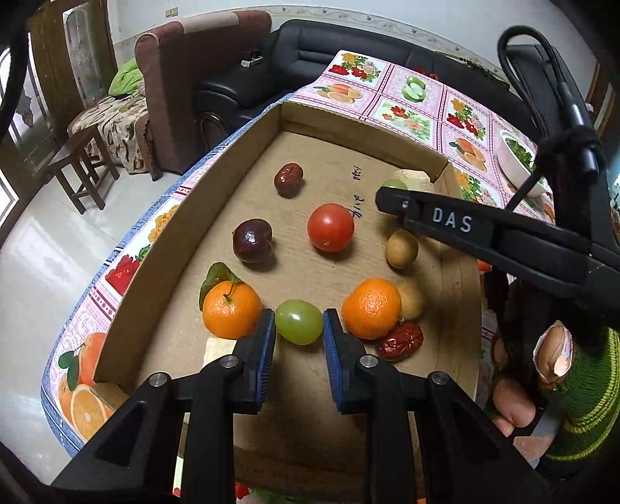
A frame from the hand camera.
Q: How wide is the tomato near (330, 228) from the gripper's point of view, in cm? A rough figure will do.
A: 3 cm
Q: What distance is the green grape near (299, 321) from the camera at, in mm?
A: About 116 mm from the camera.
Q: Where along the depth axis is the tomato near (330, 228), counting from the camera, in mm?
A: The tomato near (330, 228) sits about 150 mm away.
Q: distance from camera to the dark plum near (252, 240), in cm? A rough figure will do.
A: Depth: 14 cm.
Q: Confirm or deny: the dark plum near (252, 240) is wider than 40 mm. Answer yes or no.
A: No.
